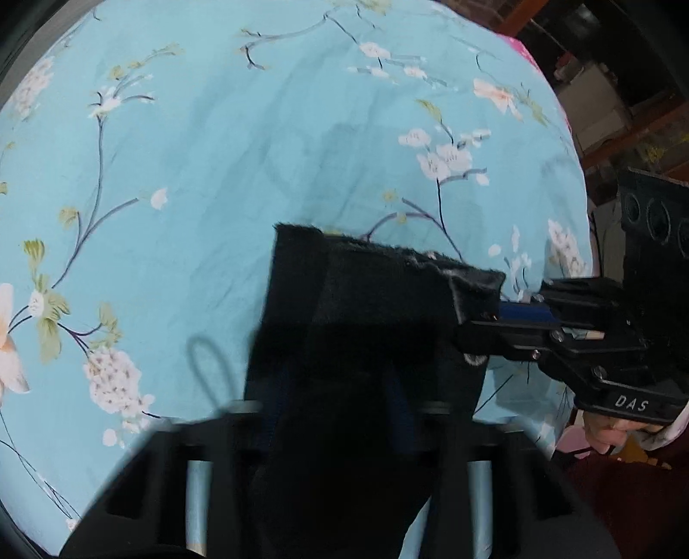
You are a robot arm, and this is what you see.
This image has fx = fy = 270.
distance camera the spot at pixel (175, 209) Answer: 0.122 meters
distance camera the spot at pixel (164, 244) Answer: 0.120 meters
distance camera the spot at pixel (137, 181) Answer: 0.115 meters
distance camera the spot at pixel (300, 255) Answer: 0.132 meters
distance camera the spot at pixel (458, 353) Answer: 0.135 meters
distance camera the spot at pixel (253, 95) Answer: 0.135 meters
